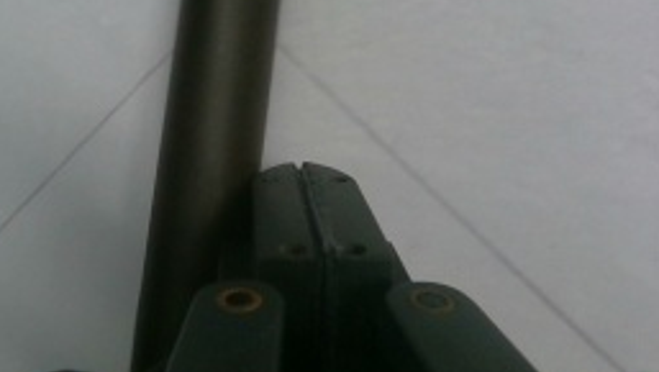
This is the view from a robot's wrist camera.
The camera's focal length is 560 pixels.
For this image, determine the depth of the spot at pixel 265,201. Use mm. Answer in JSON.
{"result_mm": 87}
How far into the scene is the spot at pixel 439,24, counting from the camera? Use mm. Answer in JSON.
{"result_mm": 120}
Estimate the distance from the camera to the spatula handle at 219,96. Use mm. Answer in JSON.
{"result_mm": 90}
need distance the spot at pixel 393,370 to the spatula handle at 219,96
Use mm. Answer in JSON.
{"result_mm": 50}
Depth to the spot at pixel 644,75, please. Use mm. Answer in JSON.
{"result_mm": 124}
